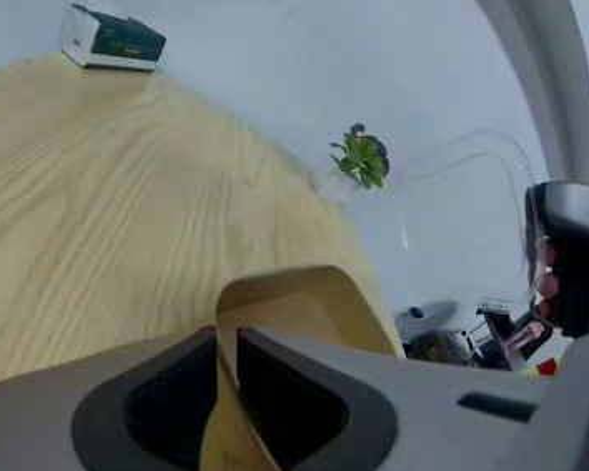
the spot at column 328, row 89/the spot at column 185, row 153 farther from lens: spot at column 328, row 89
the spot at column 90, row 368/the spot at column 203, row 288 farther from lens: spot at column 203, row 288
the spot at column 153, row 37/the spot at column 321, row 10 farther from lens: spot at column 321, row 10
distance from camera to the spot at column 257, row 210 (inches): 11.8
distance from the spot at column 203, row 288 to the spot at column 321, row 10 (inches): 21.7
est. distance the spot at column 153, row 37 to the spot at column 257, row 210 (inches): 13.7
